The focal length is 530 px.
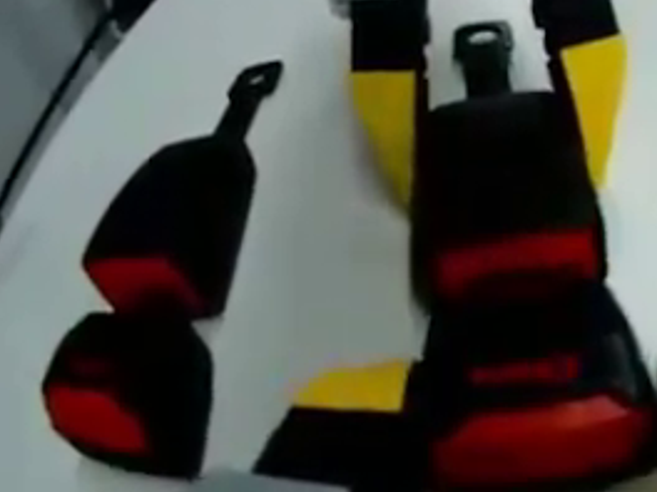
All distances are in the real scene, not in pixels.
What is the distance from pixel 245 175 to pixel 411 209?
0.241ft

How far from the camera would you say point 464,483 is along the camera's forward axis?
0.101 meters

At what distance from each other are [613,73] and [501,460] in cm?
11.4

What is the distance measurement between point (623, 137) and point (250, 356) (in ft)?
0.490

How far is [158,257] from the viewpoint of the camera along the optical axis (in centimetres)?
16.0

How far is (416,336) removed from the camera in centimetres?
14.7

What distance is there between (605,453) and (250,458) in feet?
0.310

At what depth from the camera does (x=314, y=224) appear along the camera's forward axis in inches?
7.45

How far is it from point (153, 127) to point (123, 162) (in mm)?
28

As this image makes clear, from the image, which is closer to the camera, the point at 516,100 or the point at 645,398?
the point at 645,398

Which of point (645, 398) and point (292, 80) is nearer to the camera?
point (645, 398)

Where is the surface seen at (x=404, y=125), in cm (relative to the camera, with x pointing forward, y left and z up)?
(15.8, -2.3, 3.7)

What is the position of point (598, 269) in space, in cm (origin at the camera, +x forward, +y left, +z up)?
(12.0, -6.7, -0.8)

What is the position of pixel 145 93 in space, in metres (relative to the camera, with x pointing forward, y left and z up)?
(0.314, 0.123, 0.087)

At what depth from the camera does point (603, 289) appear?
0.111 metres

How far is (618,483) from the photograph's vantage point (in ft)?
0.330

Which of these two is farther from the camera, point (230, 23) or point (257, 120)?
point (230, 23)

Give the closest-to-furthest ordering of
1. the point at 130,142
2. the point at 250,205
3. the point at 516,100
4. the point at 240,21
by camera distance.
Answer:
the point at 516,100 < the point at 250,205 < the point at 130,142 < the point at 240,21

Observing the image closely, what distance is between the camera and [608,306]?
10.6cm

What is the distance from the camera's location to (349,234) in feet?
0.592

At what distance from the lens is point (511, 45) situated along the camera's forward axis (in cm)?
21.4

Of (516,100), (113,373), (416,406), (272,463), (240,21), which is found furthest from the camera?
(240,21)
